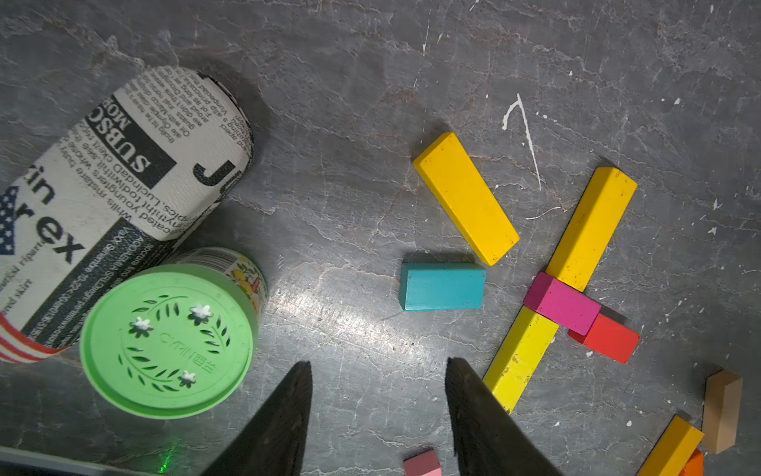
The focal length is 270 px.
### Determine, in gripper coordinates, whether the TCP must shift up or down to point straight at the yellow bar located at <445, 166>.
up

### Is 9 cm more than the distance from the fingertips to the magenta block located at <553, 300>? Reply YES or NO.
NO

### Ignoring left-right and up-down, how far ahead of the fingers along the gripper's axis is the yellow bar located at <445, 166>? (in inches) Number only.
4.4

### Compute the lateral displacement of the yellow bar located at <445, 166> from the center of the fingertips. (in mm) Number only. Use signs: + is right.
43

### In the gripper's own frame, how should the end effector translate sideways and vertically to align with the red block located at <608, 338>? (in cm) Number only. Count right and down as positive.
20.0, 9.7

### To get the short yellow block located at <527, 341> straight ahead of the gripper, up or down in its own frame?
down

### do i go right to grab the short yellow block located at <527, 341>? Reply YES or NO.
YES

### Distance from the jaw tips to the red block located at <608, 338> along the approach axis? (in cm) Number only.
10.4

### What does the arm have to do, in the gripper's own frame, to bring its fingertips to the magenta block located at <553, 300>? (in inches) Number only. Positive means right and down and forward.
5.4, 2.2, 4.0

